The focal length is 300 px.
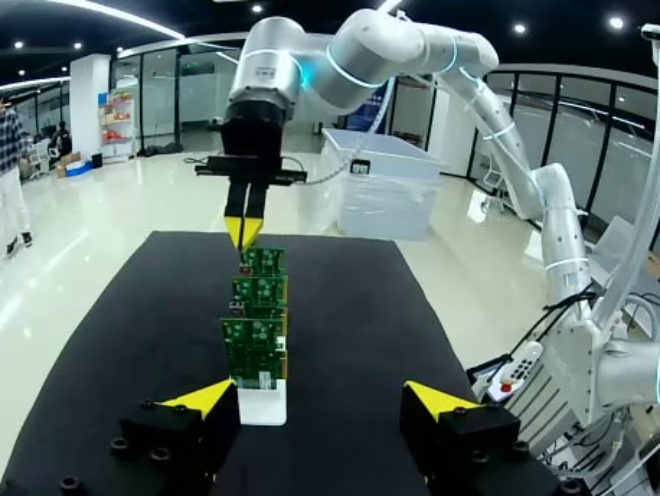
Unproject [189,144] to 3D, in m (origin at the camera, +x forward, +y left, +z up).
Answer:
(5.122, 2.655, 2.010)

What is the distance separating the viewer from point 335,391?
0.39 metres

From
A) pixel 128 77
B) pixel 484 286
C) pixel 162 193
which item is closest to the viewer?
pixel 484 286

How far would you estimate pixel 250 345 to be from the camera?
0.30 m

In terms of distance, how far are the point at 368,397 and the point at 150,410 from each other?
0.38m

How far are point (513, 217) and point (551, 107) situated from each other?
1942 mm

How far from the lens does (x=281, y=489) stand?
0.25 meters

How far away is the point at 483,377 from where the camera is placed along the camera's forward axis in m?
0.74

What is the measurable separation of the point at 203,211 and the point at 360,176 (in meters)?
1.63

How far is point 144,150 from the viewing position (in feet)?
16.35

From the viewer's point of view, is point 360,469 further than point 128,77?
No

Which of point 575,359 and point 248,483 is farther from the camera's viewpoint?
point 575,359

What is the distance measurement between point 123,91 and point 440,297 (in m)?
6.31

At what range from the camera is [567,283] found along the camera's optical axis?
1.779ft

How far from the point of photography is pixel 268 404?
0.35 meters

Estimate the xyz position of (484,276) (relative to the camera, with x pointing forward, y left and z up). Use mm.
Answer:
(2411, -1359, -225)

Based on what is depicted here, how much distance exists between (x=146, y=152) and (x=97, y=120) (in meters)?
1.33

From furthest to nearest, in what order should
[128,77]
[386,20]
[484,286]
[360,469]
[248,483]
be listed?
[128,77] > [484,286] > [386,20] > [360,469] > [248,483]

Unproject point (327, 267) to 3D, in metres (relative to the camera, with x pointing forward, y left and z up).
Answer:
(0.700, 0.005, -0.045)

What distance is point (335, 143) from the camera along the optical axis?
9.002 ft

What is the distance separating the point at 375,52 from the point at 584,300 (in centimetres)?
65.3

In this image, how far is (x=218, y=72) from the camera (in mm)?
4746

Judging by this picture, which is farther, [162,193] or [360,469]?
[162,193]
